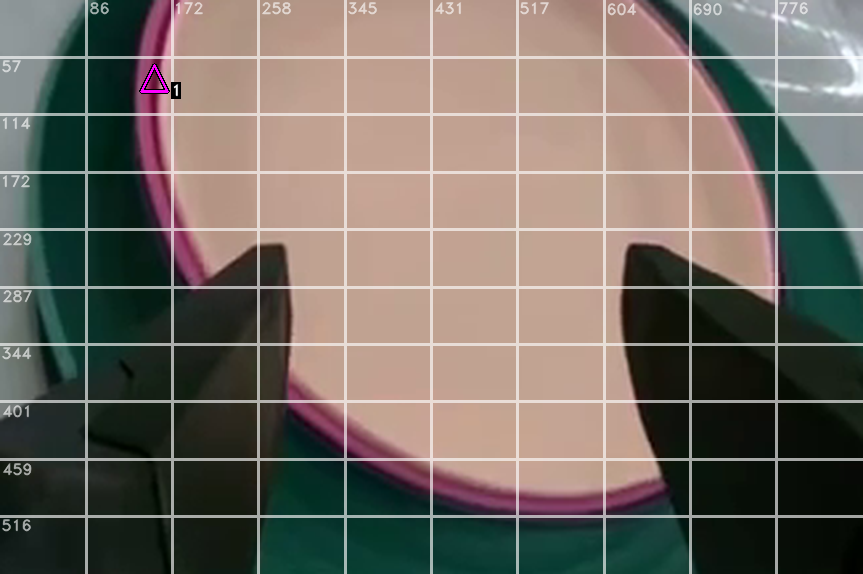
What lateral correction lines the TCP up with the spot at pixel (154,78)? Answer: 6.3 centimetres to the left
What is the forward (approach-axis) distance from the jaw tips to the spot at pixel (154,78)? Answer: approx. 10.3 centimetres
